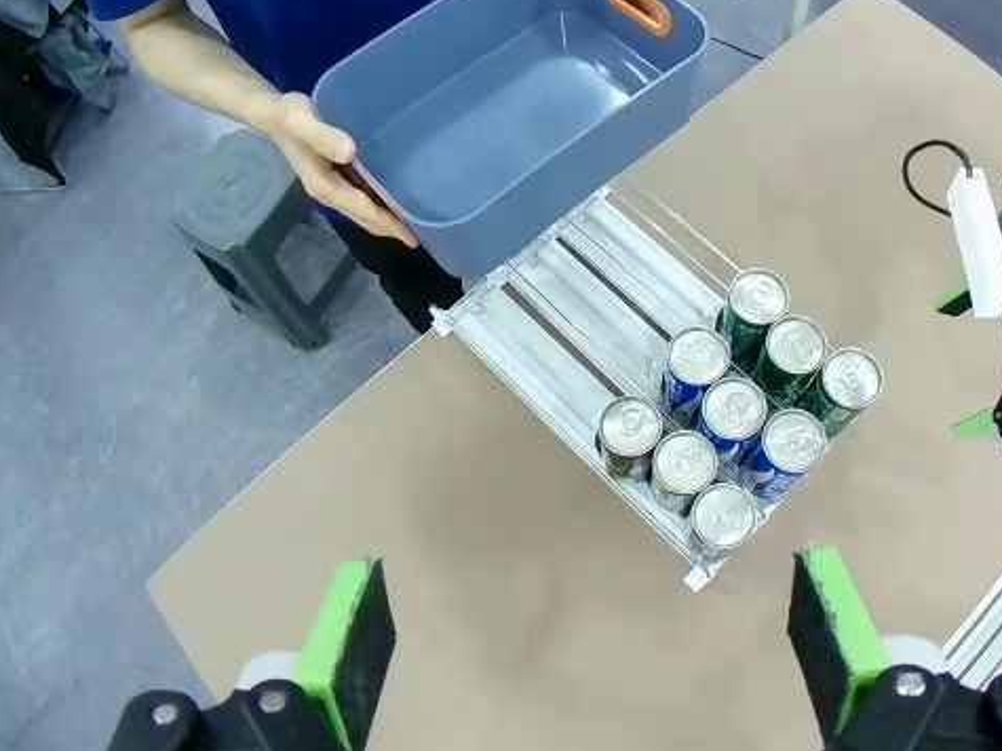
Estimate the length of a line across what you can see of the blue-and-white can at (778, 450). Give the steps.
Physical size ≈ 4.7 cm
Endpoints: (761, 433), (803, 475)
Size in pixels = √((803 − 761)² + (475 − 433)²) = 59 px
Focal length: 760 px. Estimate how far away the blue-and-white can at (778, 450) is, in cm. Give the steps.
Distance from the camera = focal length × physical size / size in pixels = 760 × 4.7 / 59 = 60.5 cm
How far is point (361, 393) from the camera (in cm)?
76.5
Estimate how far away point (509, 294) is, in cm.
79.8
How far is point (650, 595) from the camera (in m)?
0.676
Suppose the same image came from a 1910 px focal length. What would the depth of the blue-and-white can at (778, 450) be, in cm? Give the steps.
Distance from the camera = focal length × physical size / size in pixels = 1910 × 4.7 / 59 = 152.2 cm
